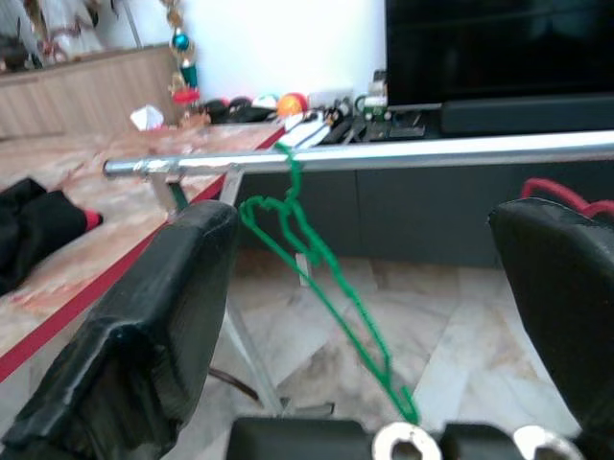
1. Give me the depth of pixel <177, 420>.
[A] 4.9 centimetres
[B] 7.4 centimetres
[B]
2. What depth would a depth sensor at the camera report for pixel <189, 276>?
[A] 6.7 centimetres
[B] 13.0 centimetres
[A]
3. How far from the camera would you say pixel <482, 359> is?
[A] 431.4 centimetres
[B] 107.1 centimetres
[C] 214.9 centimetres
[D] 865.9 centimetres
[B]
4. In this image, is pixel <457, 368> over 60 centimetres away from the camera?
[A] Yes
[B] No
[A]
5. is pixel <589, 228> further away than 5.6 centimetres from cam
[A] Yes
[B] No
[A]
6. What is the depth value of pixel <347, 111>?
[A] 133.4 centimetres
[B] 76.9 centimetres
[A]
7. Can you estimate how far pixel <347, 111> is from pixel <189, 276>?
[A] 62.9 centimetres
[B] 29.5 centimetres
[C] 134.0 centimetres
[C]
8. Looking at this photo, what's the depth of pixel <311, 396>?
[A] 34.3 centimetres
[B] 59.9 centimetres
[C] 104.8 centimetres
[C]
